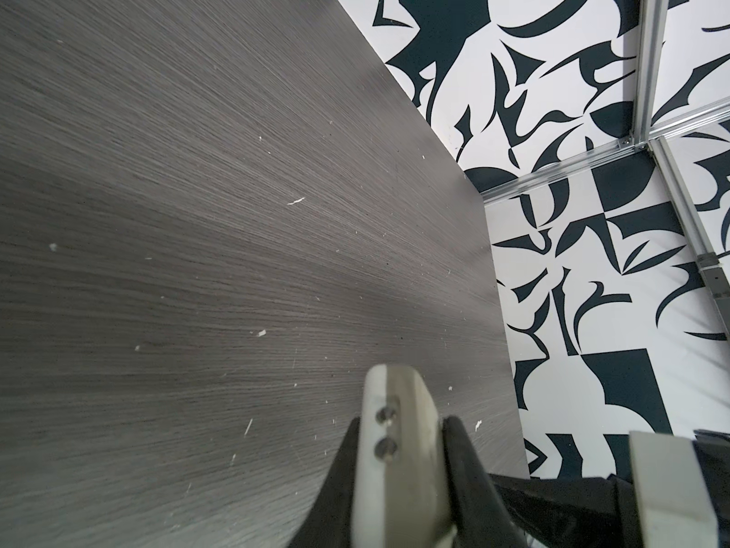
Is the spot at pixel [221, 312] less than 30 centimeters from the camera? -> Yes.
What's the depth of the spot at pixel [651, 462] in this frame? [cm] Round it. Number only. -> 11
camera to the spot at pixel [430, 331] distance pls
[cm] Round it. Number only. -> 45
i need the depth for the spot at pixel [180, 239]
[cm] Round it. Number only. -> 21
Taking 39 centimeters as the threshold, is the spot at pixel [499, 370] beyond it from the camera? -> Yes.
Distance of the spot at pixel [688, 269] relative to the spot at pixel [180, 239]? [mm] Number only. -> 923
